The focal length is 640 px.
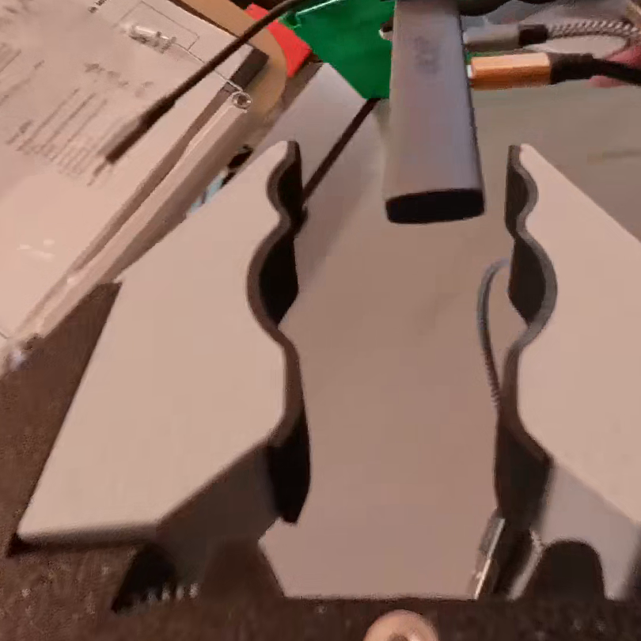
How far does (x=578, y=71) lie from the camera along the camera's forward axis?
0.551 feet

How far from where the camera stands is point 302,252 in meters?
0.464

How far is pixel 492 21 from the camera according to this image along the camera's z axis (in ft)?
0.696

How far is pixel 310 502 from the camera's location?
309 millimetres

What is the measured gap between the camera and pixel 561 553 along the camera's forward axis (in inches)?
2.43

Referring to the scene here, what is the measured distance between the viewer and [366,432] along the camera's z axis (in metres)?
0.309

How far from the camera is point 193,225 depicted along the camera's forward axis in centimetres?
10.8

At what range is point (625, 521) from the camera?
0.064m
